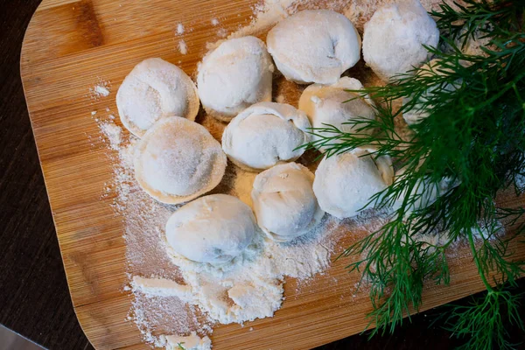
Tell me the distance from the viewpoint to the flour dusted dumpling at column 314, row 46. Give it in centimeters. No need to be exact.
Somewhere near 35 centimeters.

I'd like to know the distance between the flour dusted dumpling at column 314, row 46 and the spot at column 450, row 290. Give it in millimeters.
Best guess: 128 millimeters.

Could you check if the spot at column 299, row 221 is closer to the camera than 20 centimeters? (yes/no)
No.

